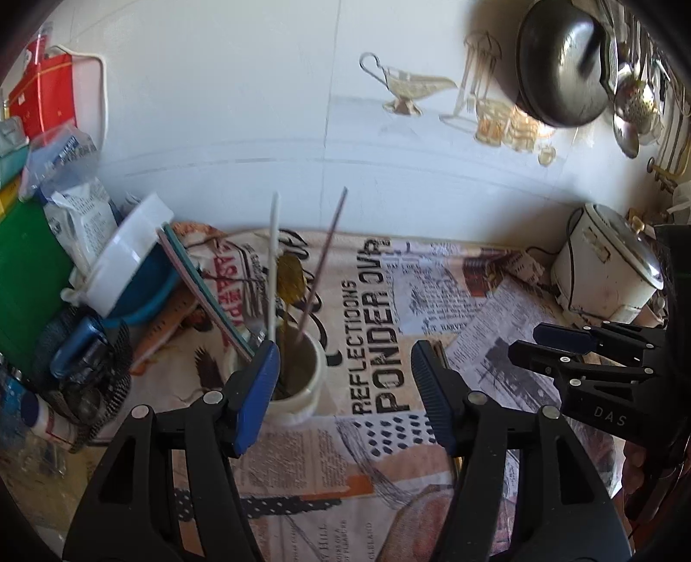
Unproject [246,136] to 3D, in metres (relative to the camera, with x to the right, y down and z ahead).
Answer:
(-0.132, -0.188, 0.299)

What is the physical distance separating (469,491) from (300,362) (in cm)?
21.1

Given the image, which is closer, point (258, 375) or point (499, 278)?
point (258, 375)

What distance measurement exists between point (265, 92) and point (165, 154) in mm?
173

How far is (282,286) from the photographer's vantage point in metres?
0.235

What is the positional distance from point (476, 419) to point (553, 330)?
13.8cm

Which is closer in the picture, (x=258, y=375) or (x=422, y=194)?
(x=258, y=375)

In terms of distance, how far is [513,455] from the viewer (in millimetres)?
234

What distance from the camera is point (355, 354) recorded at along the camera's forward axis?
12.98 inches

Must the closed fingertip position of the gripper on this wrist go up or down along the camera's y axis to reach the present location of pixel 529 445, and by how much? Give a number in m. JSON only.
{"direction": "down", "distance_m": 0.019}

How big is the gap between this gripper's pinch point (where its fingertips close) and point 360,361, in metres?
0.206

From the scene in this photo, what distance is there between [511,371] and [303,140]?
43.9 centimetres

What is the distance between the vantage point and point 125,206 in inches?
9.92

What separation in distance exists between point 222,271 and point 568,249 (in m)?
0.666

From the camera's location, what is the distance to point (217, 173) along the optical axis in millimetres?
329

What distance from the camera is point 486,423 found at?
2.47 inches

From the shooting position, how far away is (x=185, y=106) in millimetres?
248

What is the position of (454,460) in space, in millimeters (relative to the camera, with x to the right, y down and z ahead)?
(125, 211, 235)

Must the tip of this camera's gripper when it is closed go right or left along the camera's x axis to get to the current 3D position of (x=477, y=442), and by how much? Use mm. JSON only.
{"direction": "right", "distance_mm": 36}

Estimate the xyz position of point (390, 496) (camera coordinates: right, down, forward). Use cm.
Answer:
(4.6, 23.0, 20.7)

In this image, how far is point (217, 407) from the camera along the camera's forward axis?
71 mm

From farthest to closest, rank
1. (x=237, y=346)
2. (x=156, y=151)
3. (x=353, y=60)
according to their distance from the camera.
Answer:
(x=156, y=151), (x=353, y=60), (x=237, y=346)

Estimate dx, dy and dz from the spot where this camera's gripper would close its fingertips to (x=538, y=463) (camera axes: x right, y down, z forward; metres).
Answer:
(0.055, 0.018, -0.084)

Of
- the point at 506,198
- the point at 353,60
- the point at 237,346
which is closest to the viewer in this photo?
the point at 237,346

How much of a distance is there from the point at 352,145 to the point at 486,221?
280 millimetres

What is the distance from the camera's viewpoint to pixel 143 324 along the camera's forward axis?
0.932 ft

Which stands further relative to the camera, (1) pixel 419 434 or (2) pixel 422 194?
(2) pixel 422 194
